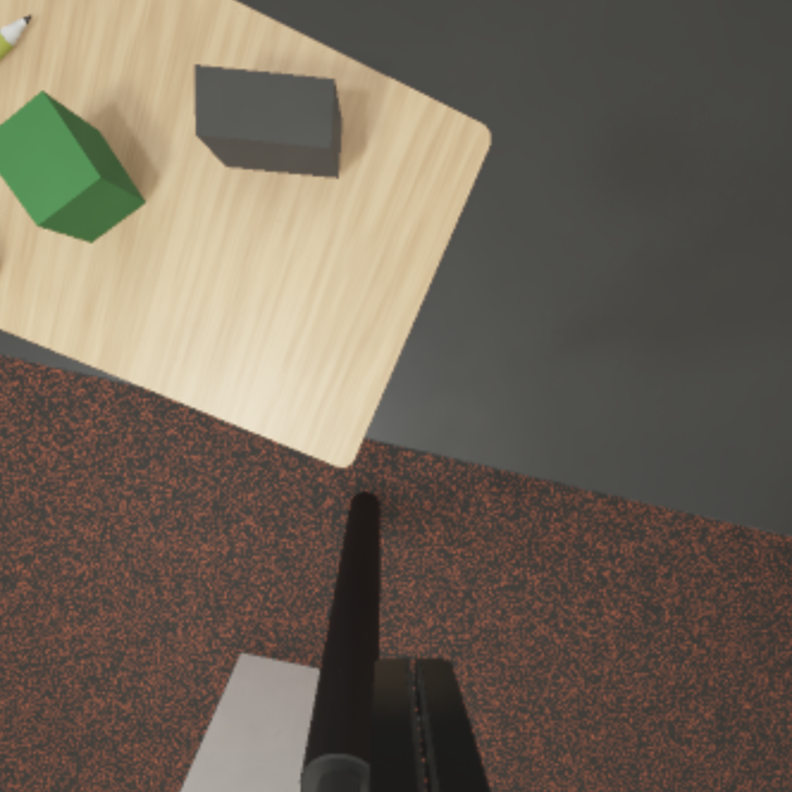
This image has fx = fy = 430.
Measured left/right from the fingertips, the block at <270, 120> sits 8 centimetres to the left.
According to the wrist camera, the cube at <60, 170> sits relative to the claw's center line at 18 centimetres up.
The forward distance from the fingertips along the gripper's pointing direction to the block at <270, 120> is 25 centimetres.
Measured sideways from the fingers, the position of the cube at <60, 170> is 22 centimetres to the left.
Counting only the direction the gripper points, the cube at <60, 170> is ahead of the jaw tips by 25 centimetres.
